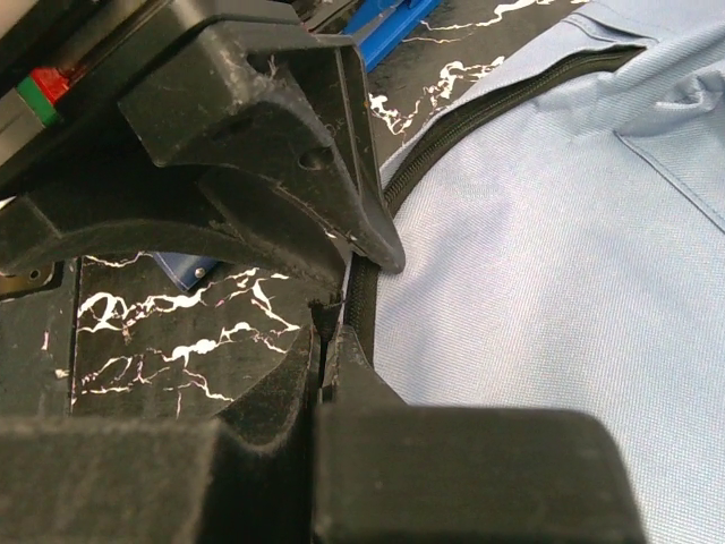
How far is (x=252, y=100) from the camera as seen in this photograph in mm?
78

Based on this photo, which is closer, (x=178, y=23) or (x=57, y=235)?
(x=178, y=23)

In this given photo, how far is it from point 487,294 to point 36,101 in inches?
6.65

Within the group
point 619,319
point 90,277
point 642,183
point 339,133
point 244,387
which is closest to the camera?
point 339,133

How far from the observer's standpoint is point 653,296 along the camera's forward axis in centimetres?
20.1

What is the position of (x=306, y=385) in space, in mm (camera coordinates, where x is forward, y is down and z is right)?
(92, 21, -11)

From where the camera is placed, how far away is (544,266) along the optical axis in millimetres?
212

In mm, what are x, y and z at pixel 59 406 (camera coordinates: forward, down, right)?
(304, 85, -192)

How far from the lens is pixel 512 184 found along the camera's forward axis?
0.225m

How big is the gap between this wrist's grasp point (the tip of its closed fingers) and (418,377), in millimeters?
60

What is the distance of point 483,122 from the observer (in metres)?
0.225

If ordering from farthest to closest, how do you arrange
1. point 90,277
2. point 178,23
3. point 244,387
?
point 90,277, point 244,387, point 178,23

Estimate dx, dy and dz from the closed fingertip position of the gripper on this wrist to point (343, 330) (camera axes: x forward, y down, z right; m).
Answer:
(-0.015, -0.003, 0.006)

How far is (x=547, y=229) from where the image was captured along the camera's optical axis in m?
0.220

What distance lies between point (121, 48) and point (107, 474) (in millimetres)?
69

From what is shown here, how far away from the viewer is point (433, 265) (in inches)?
8.38

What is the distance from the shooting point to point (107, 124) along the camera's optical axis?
0.090 m

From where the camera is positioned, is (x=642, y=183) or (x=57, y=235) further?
(x=642, y=183)

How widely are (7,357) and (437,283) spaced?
299mm

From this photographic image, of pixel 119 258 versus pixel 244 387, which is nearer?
pixel 244 387

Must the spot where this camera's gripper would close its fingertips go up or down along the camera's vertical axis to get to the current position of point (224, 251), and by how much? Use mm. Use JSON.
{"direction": "up", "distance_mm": 25}

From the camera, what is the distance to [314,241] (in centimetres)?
17.8

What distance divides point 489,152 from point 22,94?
0.188 m

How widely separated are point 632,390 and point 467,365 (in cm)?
6.3

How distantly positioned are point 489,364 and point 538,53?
5.98 inches

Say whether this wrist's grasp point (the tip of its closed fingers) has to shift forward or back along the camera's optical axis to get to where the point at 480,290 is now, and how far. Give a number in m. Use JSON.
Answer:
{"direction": "forward", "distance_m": 0.058}

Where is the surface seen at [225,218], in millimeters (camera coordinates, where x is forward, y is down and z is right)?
(139, -15, -39)
